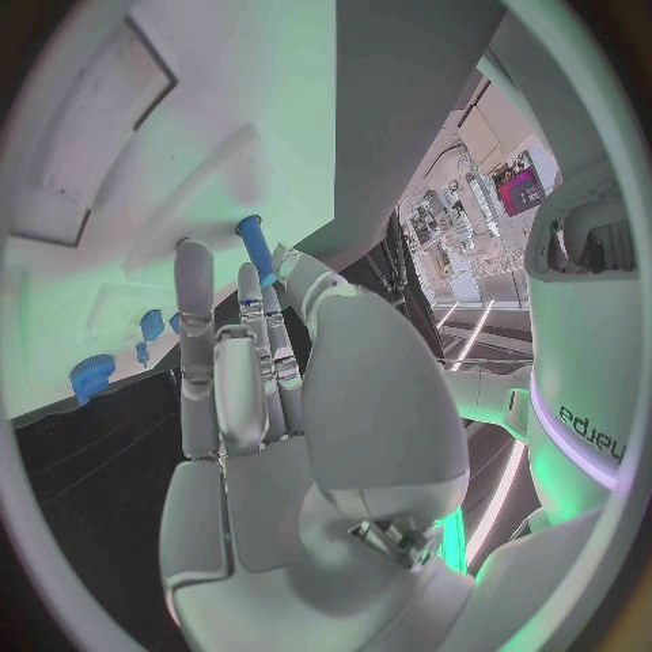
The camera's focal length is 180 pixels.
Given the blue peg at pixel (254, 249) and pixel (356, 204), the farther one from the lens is pixel (356, 204).
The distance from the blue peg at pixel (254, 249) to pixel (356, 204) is 16.8 cm.
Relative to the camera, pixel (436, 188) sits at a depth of 191.4 cm.
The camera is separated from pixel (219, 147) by 6.5 cm.
